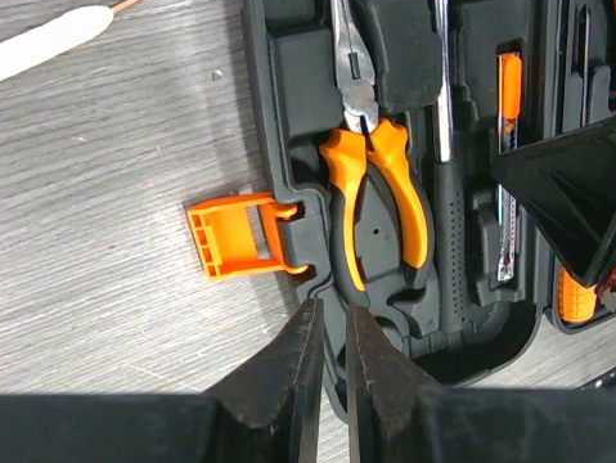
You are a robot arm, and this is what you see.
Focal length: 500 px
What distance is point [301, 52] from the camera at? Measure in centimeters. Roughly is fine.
20 centimeters from the camera.
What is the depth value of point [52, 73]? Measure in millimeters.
Roughly 195 millimeters from the viewpoint.
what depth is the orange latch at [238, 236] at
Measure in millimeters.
It's 239 millimeters away.
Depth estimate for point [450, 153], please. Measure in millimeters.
It's about 251 millimeters away.
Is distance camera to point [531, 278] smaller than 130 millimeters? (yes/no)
No
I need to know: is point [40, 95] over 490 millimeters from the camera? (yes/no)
No
